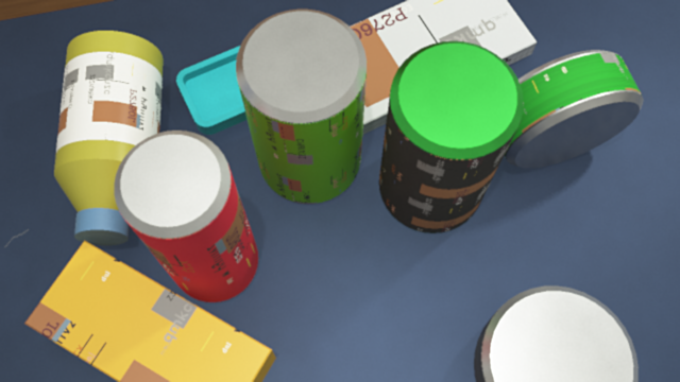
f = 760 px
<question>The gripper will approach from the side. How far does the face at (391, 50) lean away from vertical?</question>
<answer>90 degrees</answer>
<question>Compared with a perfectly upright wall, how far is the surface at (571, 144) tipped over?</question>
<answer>0 degrees</answer>
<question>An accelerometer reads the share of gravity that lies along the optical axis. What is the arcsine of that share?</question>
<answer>69 degrees</answer>
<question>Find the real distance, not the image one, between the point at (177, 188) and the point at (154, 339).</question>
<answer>0.12 m</answer>
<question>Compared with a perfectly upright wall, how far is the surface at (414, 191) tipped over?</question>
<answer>0 degrees</answer>
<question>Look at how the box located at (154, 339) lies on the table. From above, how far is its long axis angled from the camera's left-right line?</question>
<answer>30 degrees</answer>
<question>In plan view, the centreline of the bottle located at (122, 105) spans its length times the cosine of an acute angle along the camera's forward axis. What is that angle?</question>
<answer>2 degrees</answer>
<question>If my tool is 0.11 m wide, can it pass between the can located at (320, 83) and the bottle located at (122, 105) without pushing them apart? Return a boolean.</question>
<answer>false</answer>
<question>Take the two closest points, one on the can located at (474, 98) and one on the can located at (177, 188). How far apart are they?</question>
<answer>0.08 m</answer>
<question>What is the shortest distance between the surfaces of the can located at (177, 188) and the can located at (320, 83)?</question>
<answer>0.03 m</answer>
